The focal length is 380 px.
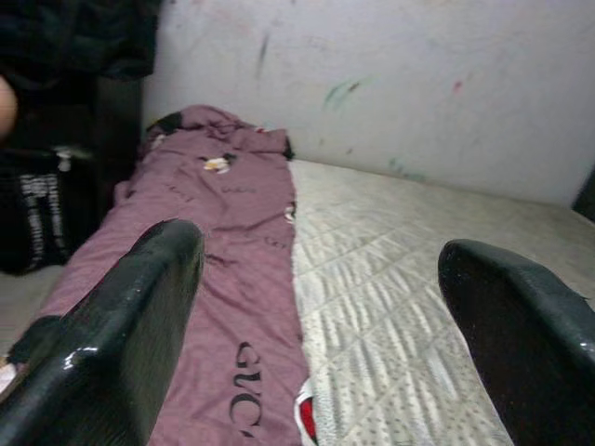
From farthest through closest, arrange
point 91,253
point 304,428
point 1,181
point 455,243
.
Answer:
point 1,181
point 91,253
point 304,428
point 455,243

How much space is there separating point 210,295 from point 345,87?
0.991 metres

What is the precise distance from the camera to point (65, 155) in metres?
1.039

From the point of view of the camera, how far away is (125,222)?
0.795m

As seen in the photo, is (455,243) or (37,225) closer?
(455,243)

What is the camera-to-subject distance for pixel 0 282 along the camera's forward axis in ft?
3.491

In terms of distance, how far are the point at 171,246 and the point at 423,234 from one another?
1.073 m

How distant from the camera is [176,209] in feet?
2.852

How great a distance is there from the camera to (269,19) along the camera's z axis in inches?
48.76

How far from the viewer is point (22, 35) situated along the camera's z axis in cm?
84.5

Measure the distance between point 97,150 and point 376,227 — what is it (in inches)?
31.87

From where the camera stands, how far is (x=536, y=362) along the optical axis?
0.212 ft

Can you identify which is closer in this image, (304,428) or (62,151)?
(304,428)

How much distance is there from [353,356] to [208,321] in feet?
0.786

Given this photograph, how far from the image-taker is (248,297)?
2.126 feet

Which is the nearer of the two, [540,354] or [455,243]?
[540,354]

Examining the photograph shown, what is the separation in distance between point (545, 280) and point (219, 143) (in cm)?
124.3

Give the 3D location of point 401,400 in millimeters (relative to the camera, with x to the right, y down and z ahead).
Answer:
(150, 267, 555)

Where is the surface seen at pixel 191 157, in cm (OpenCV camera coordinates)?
(-32.2, -18.6, 111.3)

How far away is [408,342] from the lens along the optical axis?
66.8cm

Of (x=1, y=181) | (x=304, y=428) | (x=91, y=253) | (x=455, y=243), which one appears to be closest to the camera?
(x=455, y=243)

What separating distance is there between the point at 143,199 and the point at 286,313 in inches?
18.54

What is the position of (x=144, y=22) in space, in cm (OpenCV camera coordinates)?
(-38.9, -49.5, 94.2)
